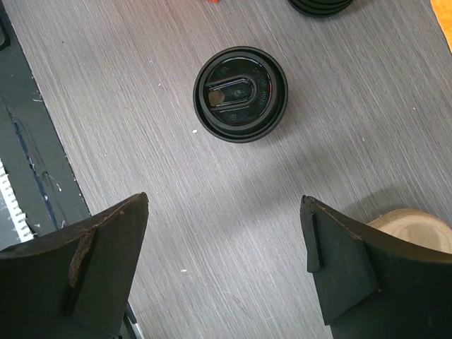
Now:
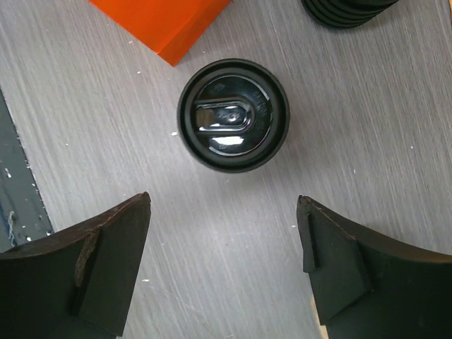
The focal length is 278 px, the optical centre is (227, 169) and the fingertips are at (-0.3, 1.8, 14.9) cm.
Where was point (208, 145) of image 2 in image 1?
[221, 118]
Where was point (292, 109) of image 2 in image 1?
[295, 92]
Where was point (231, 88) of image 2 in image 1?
[234, 69]
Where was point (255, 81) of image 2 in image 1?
[253, 59]
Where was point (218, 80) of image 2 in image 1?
[223, 63]
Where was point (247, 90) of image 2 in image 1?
[248, 68]
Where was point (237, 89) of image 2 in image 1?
[240, 68]
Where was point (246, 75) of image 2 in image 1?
[245, 56]
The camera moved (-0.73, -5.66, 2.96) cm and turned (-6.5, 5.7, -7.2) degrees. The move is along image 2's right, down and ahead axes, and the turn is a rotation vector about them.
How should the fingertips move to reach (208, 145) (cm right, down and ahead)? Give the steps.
Match in image 1: (221, 118)
Lens distortion: small
With the camera's turn undone = (221, 118) rotated by (6.5, -5.7, 7.2) degrees = (201, 82)
Shift in y = 82 - 145 = -63 px
Pixels from centre = 82 - 169 = -87 px
Depth = (focal length * move down - pixels from centre * move ahead) / shift = (278 * (-5.66) - (-87) * 2.96) / (-63) = (-1573.48 - (-257.52)) / (-63) = -1315.96 / (-63) = 20.9 cm
Right of the camera = (x - centre x) * depth / focal length = (208 - 227) * 20.9 / 278 = -1.4 cm
Down from the camera = (y - centre y) * depth / focal length = (145 - 169) * 20.9 / 278 = -1.8 cm
Offset = (right, down, depth) - fingertips = (-1.4, -1.8, 20.9) - (-0.3, 1.8, 14.9) = (-1.1, -3.6, 6.0) cm
Between the fingers? no
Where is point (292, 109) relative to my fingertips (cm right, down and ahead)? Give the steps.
Match in image 1: (295, 92)
Lens distortion: small
With the camera's turn undone = (295, 92) rotated by (6.5, -5.7, 7.2) degrees = (279, 67)
Shift in y = 67 - 109 = -42 px
Pixels from centre = 67 - 169 = -102 px
Depth = (focal length * move down - pixels from centre * move ahead) / shift = (278 * (-5.66) - (-102) * 2.96) / (-42) = (-1573.48 - (-301.92)) / (-42) = -1271.56 / (-42) = 30.3 cm
Right of the camera ~ 7.2 cm
Down from the camera ~ -6.6 cm
Offset = (right, down, depth) - fingertips = (7.2, -6.6, 30.3) - (-0.3, 1.8, 14.9) = (7.5, -8.4, 15.4) cm
Between the fingers? no
